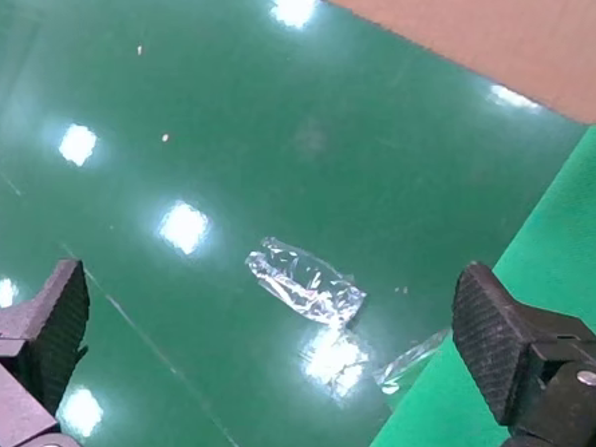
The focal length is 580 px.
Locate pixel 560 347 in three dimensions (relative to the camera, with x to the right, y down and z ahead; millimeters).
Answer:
(52, 25, 122)

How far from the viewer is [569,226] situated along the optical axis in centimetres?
27.3

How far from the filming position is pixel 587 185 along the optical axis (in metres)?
0.273

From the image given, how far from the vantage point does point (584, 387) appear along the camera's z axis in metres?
0.105

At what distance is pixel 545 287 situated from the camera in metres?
0.272

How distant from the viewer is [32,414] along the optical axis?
0.088 m

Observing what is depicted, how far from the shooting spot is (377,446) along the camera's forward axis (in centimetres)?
30.4

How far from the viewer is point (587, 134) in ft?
0.913

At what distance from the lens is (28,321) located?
0.118m

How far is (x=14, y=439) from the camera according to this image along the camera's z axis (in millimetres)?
83
